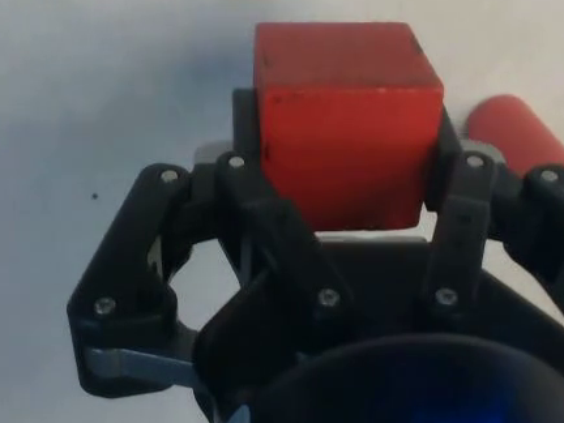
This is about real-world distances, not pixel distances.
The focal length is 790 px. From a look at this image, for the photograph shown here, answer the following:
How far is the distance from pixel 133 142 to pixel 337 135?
0.171 m

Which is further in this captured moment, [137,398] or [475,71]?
[137,398]

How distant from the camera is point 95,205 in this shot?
1.180 feet

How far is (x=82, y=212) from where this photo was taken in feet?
1.183

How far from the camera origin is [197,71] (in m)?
0.330

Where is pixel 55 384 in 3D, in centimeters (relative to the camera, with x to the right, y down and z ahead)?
(-12.1, 9.3, 41.9)

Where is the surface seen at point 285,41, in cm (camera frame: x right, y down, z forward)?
(0.1, -4.6, 21.5)

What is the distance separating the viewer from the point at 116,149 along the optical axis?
345 mm

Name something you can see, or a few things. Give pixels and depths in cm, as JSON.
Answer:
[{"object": "red cube", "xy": [346, 123], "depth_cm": 19.2}, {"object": "red cylinder", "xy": [521, 135], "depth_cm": 33.0}]

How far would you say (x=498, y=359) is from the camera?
120 mm

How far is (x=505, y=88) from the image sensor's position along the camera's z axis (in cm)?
35.5

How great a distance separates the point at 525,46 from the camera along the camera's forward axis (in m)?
0.346

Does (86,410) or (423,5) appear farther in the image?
(86,410)

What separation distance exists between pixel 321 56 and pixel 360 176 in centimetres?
3.2

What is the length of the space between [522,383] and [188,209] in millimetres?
89

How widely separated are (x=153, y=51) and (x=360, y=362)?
230mm

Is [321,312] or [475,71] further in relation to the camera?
[475,71]

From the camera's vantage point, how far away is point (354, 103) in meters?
0.189
